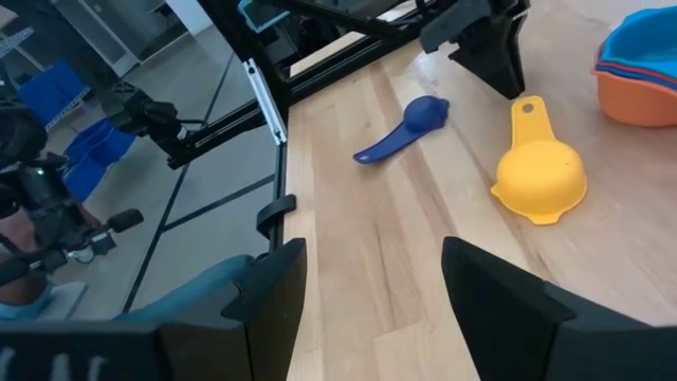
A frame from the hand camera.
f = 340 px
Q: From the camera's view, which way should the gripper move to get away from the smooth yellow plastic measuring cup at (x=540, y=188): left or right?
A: Left.
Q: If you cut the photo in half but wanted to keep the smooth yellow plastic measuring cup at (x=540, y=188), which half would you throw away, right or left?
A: Left.
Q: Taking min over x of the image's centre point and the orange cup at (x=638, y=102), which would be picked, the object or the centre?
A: The centre.
